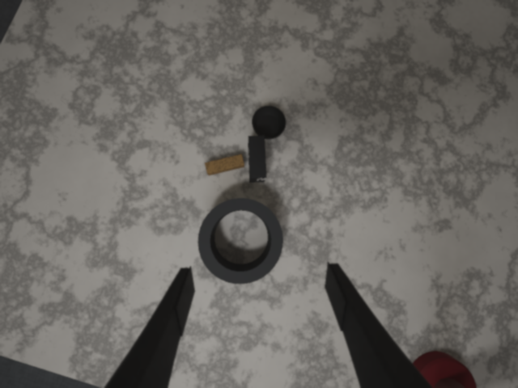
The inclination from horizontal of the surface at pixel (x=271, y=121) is 1 deg.
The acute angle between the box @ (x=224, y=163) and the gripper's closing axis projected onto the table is 13 deg.
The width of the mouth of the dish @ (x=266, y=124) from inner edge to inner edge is 47mm.
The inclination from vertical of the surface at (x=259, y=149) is 90 deg.
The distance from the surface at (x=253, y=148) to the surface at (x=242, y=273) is 160mm.
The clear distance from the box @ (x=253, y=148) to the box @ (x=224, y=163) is 6mm.
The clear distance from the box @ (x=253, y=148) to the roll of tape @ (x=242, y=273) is 27mm.
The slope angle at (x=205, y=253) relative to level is 0 deg.
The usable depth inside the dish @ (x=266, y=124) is 14mm.
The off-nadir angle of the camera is 6 deg.
